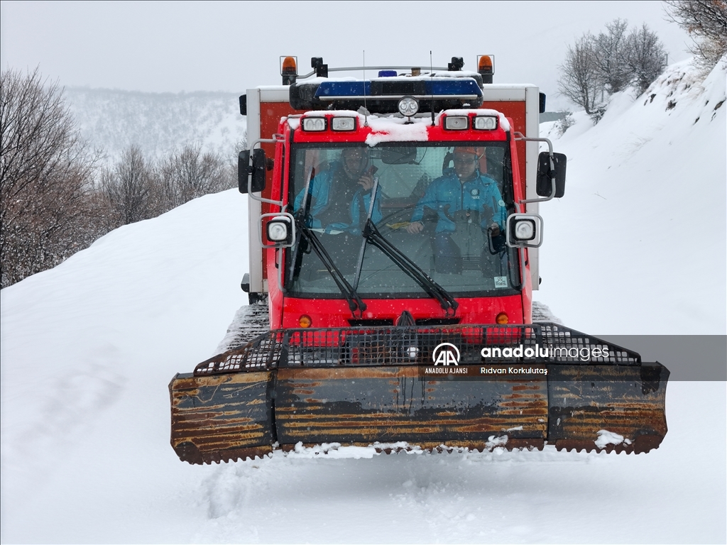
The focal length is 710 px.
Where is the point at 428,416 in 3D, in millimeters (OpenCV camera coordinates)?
(364, 810, 3977)

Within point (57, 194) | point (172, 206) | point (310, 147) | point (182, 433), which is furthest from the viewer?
point (172, 206)

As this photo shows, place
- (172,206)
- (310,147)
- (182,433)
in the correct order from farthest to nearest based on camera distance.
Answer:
1. (172,206)
2. (310,147)
3. (182,433)

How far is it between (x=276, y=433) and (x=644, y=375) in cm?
206

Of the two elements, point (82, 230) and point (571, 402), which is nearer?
point (571, 402)

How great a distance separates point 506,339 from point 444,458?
1.11 m

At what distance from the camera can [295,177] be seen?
4.70 metres

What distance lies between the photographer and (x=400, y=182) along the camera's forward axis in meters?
4.61

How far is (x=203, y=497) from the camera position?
4184 millimetres

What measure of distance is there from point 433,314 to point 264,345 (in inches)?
43.1

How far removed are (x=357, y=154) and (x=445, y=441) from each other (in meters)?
1.92

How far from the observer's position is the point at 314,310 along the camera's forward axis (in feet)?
14.9

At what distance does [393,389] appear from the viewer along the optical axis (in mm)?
3980

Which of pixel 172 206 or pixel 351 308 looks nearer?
pixel 351 308

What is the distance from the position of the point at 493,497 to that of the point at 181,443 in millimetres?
1785

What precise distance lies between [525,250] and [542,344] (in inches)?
35.3

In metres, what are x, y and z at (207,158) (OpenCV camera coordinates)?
(-11.89, -8.70, 54.12)

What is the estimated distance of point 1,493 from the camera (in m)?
4.31

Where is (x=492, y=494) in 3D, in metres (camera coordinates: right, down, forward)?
(0.75, 1.29, 4.12)

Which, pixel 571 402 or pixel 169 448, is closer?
pixel 571 402

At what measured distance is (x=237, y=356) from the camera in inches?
162

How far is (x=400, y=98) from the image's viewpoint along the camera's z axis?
5.22 metres

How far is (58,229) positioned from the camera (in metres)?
27.0
